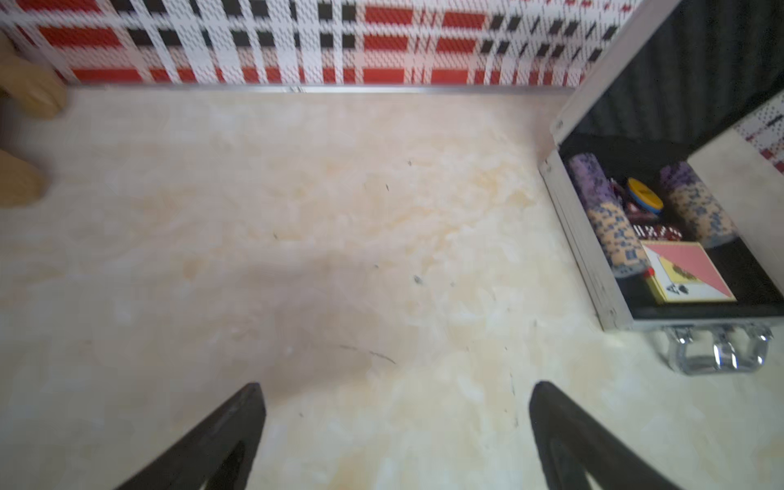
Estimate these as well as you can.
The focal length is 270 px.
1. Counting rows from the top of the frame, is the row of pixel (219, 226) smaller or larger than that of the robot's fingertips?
smaller
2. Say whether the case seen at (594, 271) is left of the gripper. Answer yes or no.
no
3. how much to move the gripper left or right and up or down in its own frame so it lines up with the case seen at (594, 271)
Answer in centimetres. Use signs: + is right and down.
(20.6, 6.3)
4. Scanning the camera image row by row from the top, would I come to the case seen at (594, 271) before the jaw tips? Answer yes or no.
yes
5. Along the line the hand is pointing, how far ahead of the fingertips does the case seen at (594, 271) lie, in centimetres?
17.4
